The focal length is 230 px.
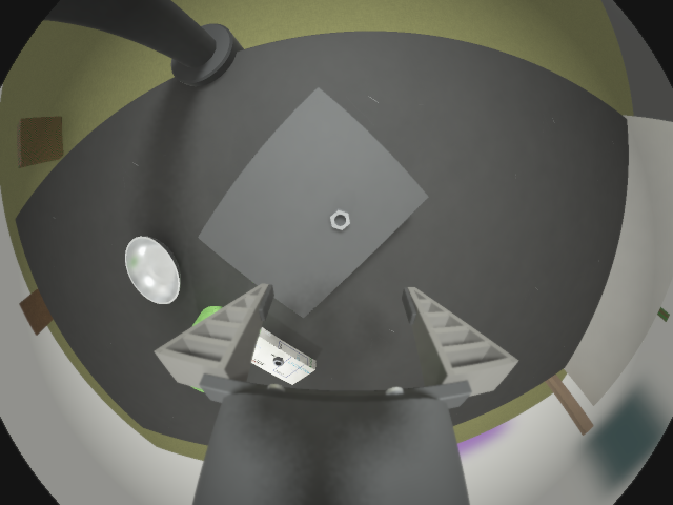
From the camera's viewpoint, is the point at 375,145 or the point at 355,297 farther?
the point at 355,297

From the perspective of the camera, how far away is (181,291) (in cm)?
31.6

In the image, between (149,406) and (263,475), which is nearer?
(263,475)

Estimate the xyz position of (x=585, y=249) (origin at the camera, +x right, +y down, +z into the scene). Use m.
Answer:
(0.625, -0.007, 0.344)

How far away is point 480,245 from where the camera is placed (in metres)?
0.316

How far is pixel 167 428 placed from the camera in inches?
21.53

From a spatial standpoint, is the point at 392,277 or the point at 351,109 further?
the point at 392,277

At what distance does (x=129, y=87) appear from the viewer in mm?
744

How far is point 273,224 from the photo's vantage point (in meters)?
0.207

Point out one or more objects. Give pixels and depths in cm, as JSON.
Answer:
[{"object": "nut", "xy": [344, 223], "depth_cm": 20.4}, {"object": "box", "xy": [302, 200], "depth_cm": 20.0}, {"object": "bowl", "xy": [153, 269], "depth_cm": 29.4}]

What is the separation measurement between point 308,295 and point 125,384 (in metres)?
0.773

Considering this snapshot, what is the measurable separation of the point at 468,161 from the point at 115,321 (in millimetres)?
736

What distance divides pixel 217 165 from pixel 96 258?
342mm

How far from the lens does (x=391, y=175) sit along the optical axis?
196mm

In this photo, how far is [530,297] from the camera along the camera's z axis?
37.3 centimetres

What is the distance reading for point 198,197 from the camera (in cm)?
26.4

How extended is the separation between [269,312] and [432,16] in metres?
1.588

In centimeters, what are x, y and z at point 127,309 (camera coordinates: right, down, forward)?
(-42.2, 11.6, 32.7)
